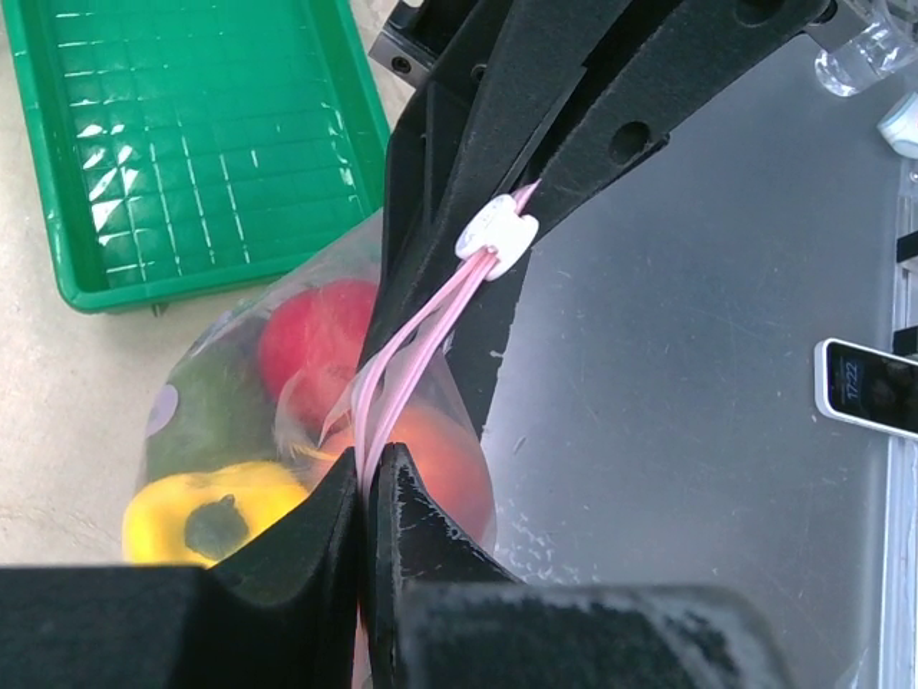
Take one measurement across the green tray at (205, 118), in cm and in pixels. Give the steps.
Physical span ≈ 24.4 cm
Edge pixels: (34, 161), (376, 94)
Span in the image = √((376 - 34)² + (161 - 94)²) = 349 px
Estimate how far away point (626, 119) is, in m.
0.129
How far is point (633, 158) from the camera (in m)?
0.136
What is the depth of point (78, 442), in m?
0.418
